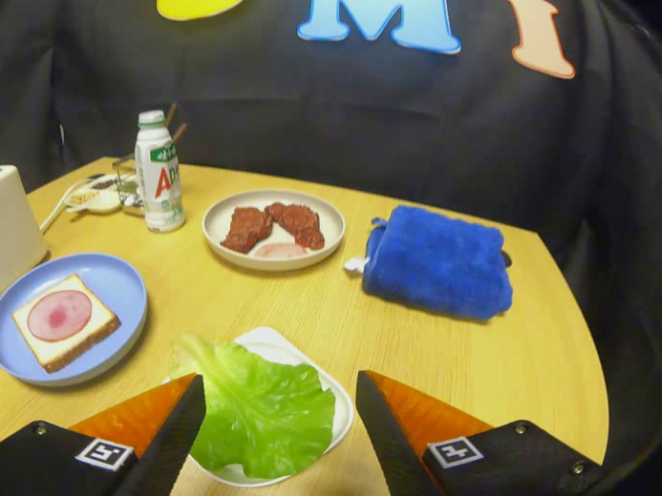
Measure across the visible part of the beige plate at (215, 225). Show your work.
Actual size ≈ 19.8 cm
Edges: (202, 230), (343, 230)
Apparent size = 343 - 202 = 141 px
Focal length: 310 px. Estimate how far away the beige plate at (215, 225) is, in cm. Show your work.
Distance = focal length * actual size / apparent size = 310 * 19.8 / 141 = 43.5 cm
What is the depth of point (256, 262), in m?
0.356
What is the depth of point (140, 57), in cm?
58.2
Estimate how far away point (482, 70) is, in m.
0.429
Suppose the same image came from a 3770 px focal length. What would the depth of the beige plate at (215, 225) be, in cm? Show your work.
Distance = focal length * actual size / apparent size = 3770 * 19.8 / 141 = 529.4 cm
